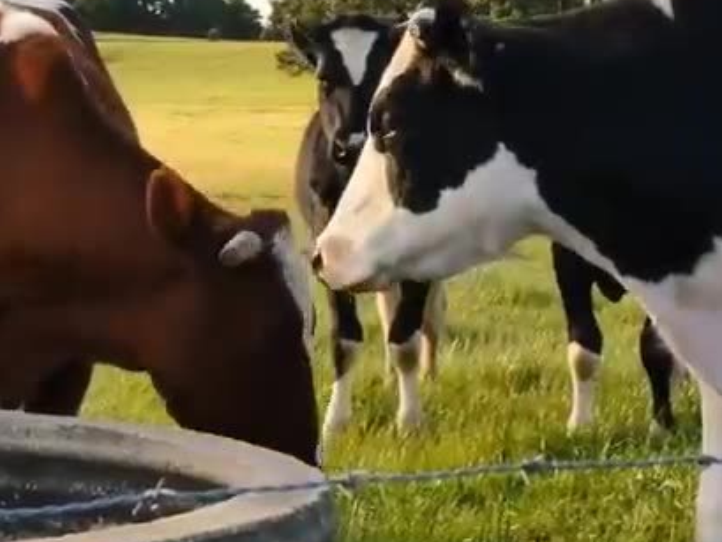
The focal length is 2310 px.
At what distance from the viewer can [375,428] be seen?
1043cm

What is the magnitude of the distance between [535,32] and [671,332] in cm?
83

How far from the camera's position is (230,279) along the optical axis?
657cm

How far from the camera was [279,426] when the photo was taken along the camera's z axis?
6.64 metres

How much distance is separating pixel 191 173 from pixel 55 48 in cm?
2278

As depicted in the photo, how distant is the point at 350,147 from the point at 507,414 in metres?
1.45

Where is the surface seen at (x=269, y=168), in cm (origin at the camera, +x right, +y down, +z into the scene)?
(-125, -139, 3128)

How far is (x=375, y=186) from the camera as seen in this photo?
586cm

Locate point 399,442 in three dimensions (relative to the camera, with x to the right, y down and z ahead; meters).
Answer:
(0.16, 0.72, 9.74)

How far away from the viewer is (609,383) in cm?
1184

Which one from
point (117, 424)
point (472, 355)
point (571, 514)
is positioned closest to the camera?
point (117, 424)

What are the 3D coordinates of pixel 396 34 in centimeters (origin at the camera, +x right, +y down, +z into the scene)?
(17, -114, 1114)

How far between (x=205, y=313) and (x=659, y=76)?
1.56 metres

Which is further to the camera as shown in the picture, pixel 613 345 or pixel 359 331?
pixel 613 345

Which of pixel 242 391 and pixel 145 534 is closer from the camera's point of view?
pixel 145 534

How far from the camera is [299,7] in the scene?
45180 millimetres

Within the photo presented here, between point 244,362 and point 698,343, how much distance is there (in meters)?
1.43

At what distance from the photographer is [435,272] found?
19.1ft

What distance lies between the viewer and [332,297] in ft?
31.9

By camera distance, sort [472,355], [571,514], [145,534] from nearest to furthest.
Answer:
[145,534] → [571,514] → [472,355]

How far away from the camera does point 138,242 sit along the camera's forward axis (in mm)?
6673

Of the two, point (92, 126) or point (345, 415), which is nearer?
point (92, 126)

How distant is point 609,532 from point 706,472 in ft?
5.31
